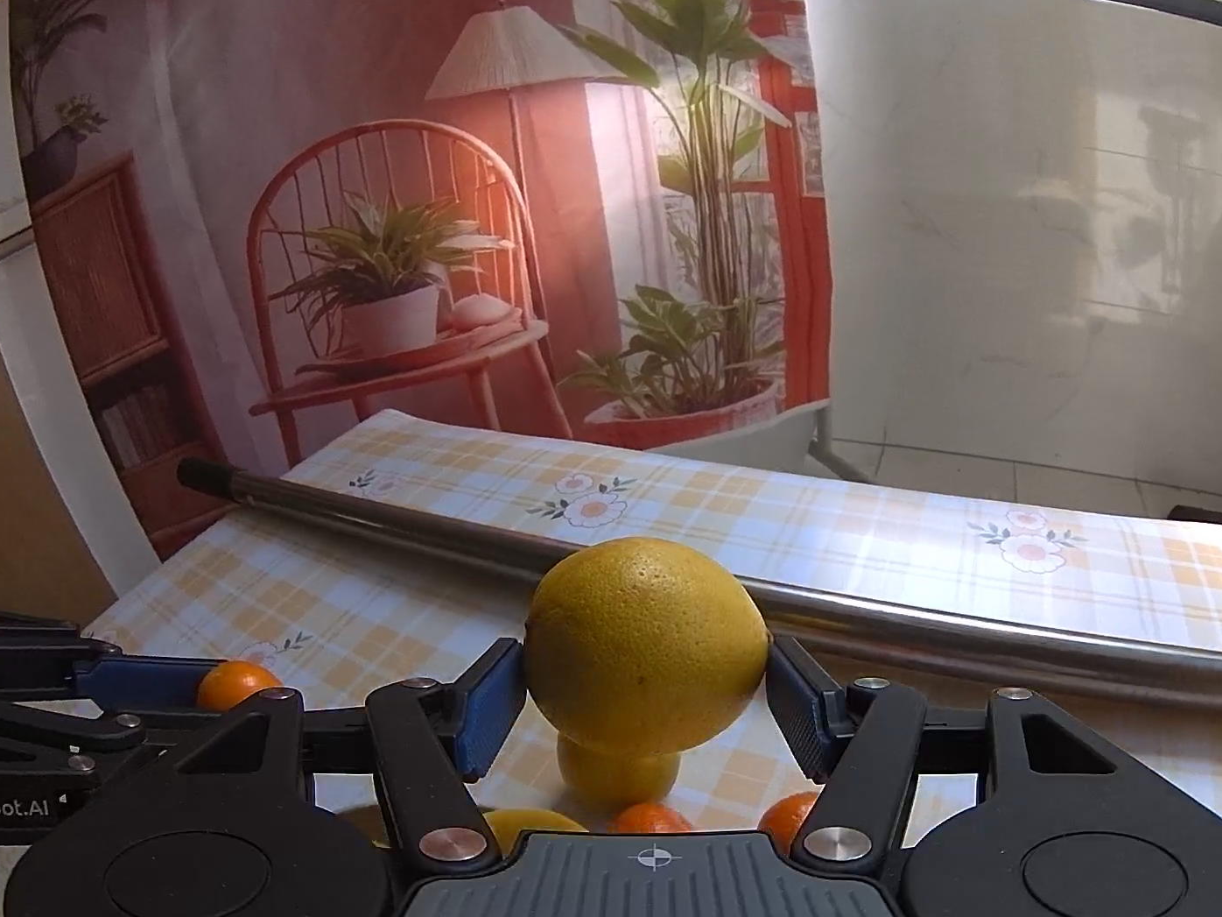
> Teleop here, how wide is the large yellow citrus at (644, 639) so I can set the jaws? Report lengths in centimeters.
My estimate is 5.0 cm.
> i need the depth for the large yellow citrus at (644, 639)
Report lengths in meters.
I'd estimate 0.124 m.
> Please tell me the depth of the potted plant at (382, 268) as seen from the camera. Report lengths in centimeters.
81.6 cm.
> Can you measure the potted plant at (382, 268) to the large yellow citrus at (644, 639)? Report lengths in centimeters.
approx 85.7 cm
